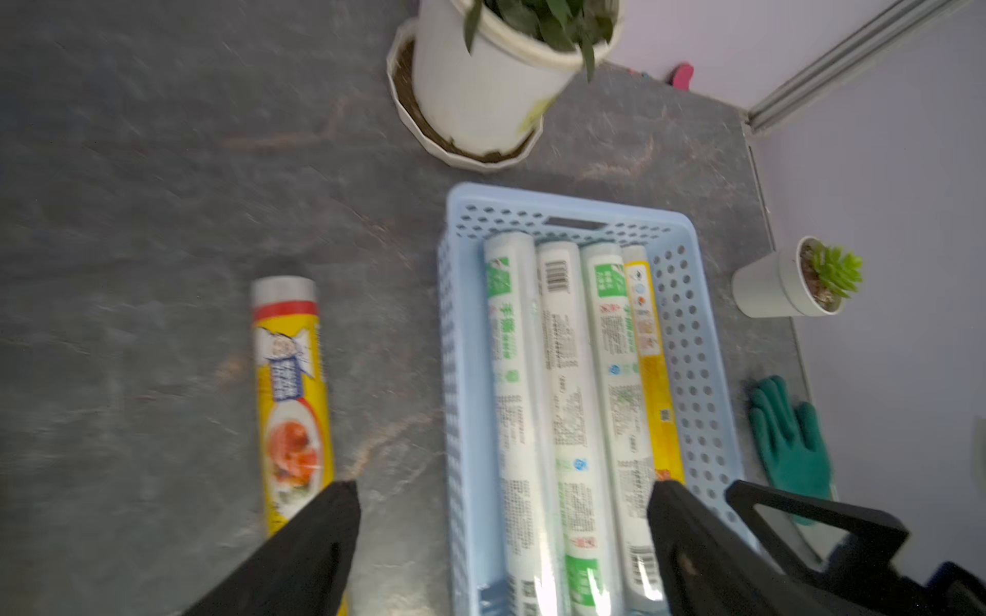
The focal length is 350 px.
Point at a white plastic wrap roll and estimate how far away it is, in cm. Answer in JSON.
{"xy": [593, 580], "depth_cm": 26.4}
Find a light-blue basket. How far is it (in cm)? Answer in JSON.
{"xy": [484, 210], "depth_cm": 27.9}
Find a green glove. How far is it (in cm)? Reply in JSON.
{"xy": [785, 430], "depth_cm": 42.7}
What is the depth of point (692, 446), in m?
0.335
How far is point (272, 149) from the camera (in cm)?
29.3
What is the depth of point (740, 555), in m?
0.068
